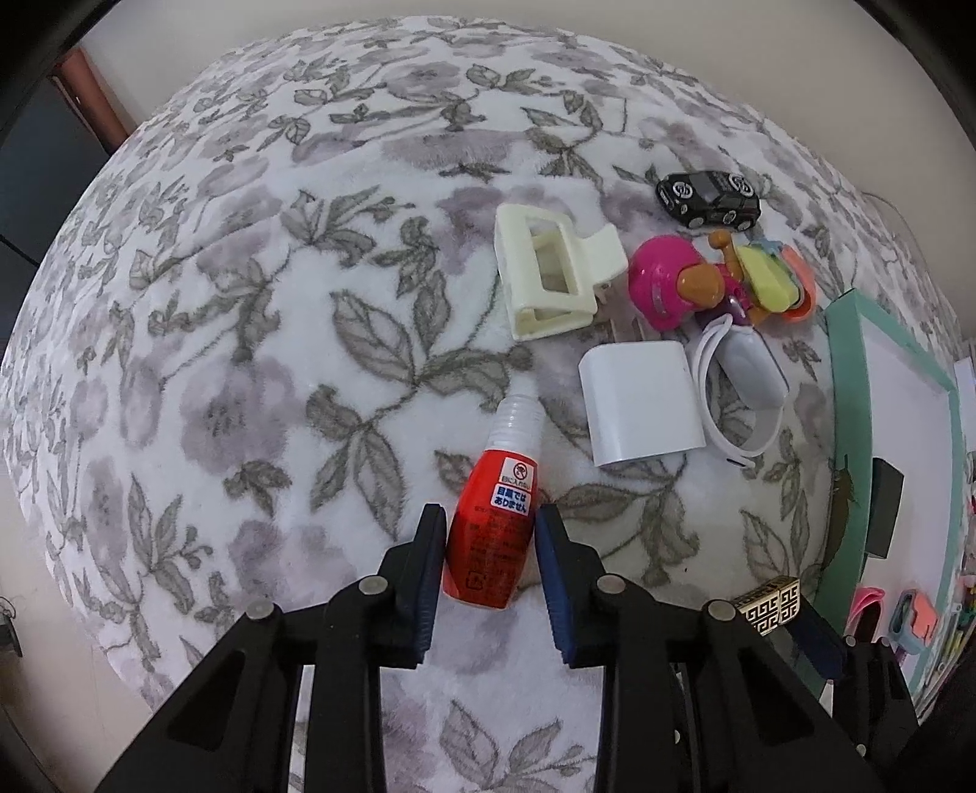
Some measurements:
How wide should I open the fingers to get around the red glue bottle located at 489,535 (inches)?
Around 0.9 in, I'd say.
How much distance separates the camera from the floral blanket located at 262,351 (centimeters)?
It's about 15.1 cm away.
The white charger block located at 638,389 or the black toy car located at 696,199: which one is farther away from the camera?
The black toy car.
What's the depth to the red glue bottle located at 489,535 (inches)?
Roughly 4.3 in from the viewpoint.
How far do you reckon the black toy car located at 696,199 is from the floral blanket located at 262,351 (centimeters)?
It comes to 23.6 cm.
